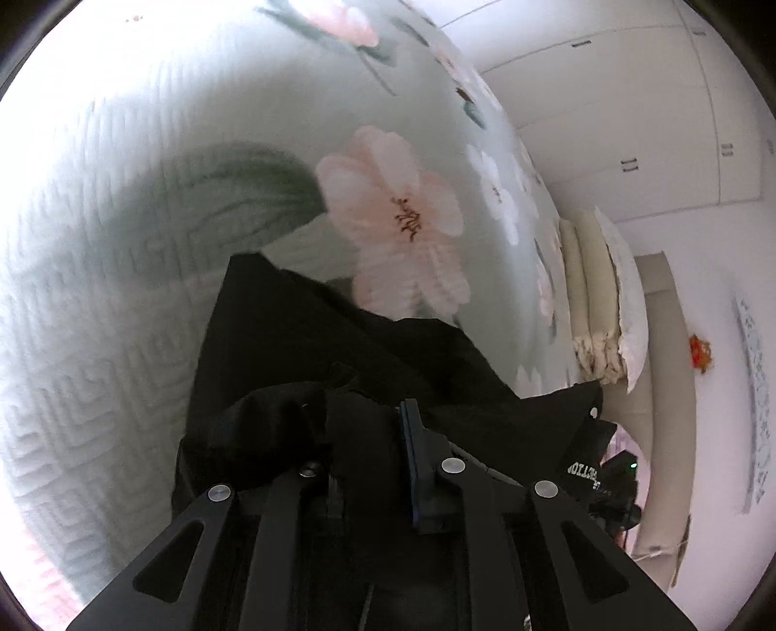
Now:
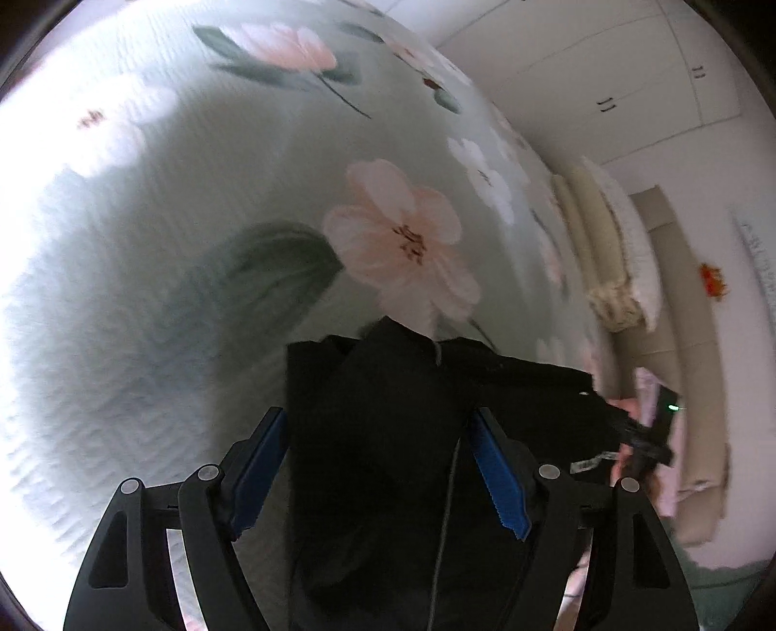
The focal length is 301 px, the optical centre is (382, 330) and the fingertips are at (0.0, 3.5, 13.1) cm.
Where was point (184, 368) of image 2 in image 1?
[117, 255]
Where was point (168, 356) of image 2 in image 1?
[105, 236]
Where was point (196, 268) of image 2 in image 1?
[170, 162]
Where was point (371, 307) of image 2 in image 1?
[347, 264]
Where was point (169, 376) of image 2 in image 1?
[99, 260]
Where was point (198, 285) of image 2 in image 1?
[165, 177]
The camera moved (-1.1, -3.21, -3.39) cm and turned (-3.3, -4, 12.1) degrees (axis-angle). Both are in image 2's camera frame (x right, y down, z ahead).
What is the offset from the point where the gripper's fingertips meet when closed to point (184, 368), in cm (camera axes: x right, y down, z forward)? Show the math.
Match in image 1: (117, 255)
Lens distortion: too large to triangulate
Estimated depth ≈ 12.7 cm
Right of the camera ≈ -10.0 cm
Down from the camera ≈ 1.9 cm
Offset = (right, down, depth) - fingertips = (-10.0, 1.9, 12.7) - (0.0, 3.5, 13.1) = (-10.0, -1.6, -0.4) cm
Would closing now pinch that exact spot? no
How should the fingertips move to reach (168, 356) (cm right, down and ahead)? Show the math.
Match in image 1: (105, 236)
Lens distortion: too large to triangulate
Estimated depth ≈ 12.2 cm
Right of the camera ≈ -10.7 cm
Down from the camera ≈ 1.3 cm
Offset = (right, down, depth) - fingertips = (-10.7, 1.3, 12.2) - (0.0, 3.5, 13.1) = (-10.7, -2.2, -0.9) cm
Would closing now pinch that exact spot? no
